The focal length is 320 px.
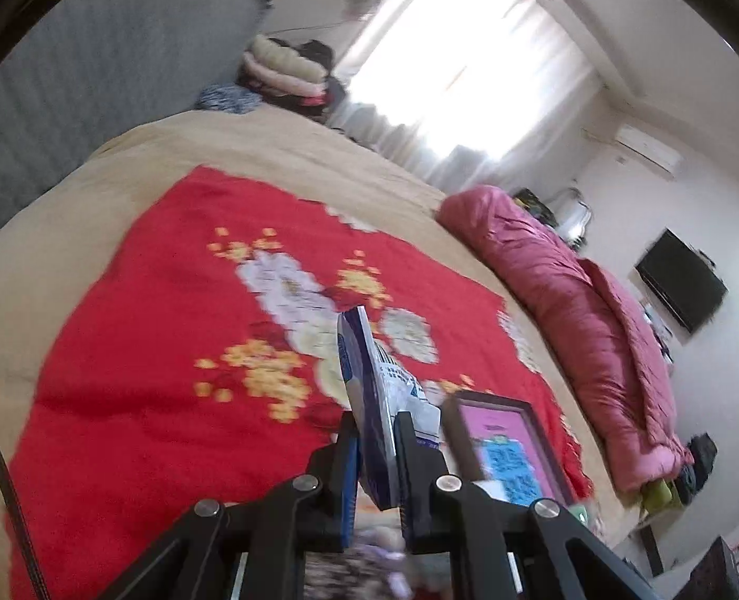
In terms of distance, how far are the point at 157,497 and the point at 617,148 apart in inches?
158.73

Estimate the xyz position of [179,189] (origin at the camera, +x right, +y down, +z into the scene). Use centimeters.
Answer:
(-30.9, -18.8, 44.3)

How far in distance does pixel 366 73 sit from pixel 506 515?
2821mm

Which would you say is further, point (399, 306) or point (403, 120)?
point (403, 120)

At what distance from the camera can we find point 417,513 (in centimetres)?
6.4

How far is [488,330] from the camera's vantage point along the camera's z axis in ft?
2.360

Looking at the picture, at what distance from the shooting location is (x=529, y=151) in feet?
9.237

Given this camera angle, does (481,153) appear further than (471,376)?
Yes

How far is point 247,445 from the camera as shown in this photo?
241 mm

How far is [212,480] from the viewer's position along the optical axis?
0.655ft

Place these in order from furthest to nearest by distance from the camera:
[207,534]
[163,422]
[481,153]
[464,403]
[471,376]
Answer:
[481,153] → [471,376] → [464,403] → [163,422] → [207,534]

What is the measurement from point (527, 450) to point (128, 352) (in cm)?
57.2

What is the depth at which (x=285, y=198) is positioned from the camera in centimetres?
60.9

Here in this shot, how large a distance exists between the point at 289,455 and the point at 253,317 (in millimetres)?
169

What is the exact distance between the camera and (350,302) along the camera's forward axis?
1.634 feet

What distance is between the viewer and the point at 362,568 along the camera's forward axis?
0.151 metres

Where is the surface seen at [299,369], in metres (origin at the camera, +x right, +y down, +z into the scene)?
(-0.076, 0.075, 0.339)

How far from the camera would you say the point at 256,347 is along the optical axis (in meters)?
0.327

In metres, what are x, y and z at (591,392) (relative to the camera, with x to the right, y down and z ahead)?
(0.641, 0.251, 0.741)

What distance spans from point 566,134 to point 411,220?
9.745ft

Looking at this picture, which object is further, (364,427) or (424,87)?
(424,87)

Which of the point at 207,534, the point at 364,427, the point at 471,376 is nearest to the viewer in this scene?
the point at 207,534

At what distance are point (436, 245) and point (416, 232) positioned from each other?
0.077m
